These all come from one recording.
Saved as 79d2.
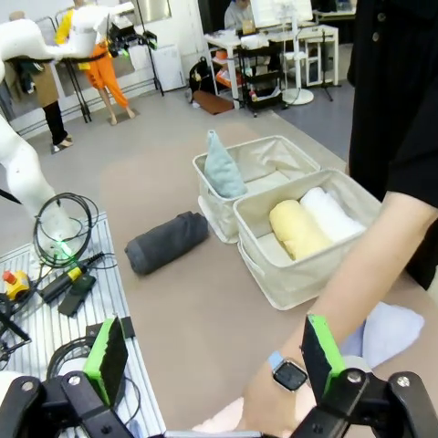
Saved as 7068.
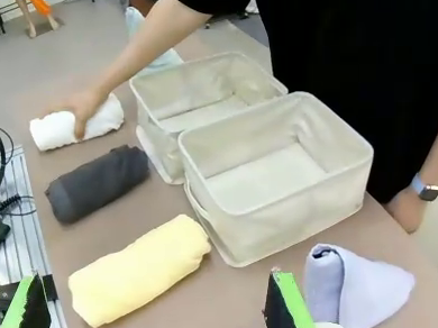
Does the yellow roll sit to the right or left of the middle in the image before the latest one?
right
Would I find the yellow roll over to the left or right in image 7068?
left
